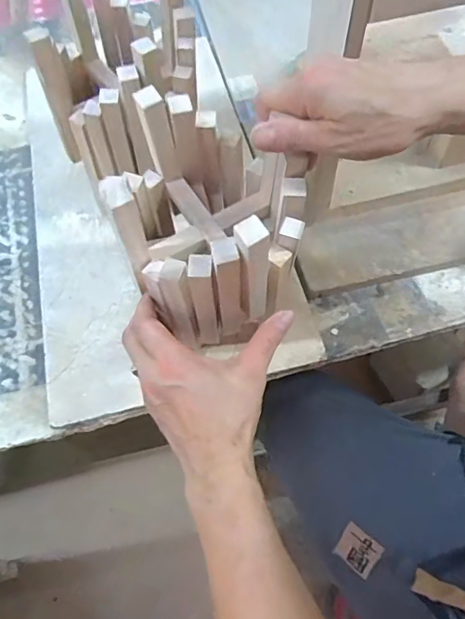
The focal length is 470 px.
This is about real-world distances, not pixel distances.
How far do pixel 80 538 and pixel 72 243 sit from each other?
1.286 ft

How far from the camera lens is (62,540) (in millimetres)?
617

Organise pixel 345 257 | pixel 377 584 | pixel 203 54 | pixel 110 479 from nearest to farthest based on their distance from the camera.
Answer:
pixel 377 584
pixel 345 257
pixel 110 479
pixel 203 54

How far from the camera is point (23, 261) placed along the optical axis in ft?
1.915

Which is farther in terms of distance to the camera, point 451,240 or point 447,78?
point 451,240

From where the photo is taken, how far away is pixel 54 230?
1.928 feet

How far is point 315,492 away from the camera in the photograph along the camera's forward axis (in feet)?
1.575

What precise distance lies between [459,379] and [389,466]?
0.626 m

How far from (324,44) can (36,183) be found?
16.48 inches

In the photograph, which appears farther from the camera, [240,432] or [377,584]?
[377,584]

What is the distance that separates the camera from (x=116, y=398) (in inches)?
18.99

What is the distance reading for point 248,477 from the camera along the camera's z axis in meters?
0.344

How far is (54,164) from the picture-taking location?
25.30 inches

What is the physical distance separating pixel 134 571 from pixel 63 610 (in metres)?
0.094

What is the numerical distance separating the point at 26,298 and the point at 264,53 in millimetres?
535

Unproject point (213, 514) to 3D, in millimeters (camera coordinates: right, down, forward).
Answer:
(-14, 149, 338)

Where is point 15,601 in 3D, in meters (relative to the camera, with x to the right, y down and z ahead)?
(-0.270, 0.364, 0.579)

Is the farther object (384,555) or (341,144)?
(384,555)

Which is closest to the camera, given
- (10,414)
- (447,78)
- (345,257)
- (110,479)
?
(447,78)

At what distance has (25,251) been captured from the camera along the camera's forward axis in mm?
591

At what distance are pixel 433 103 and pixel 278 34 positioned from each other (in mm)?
559

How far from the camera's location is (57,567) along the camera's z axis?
23.66 inches

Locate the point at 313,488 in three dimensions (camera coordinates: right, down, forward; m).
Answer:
(0.084, 0.186, 0.483)
